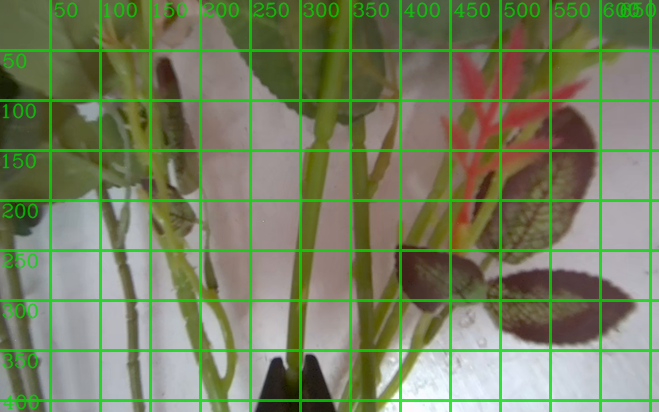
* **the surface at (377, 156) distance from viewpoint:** 0.115 meters
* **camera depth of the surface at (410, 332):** 0.119 meters
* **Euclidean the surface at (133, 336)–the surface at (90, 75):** 0.105 meters
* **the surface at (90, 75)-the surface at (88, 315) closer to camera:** The surface at (90, 75)
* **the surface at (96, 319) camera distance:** 0.140 meters
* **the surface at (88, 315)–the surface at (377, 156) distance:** 0.149 meters
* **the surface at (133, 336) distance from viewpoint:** 0.136 meters
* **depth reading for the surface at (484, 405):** 0.118 meters
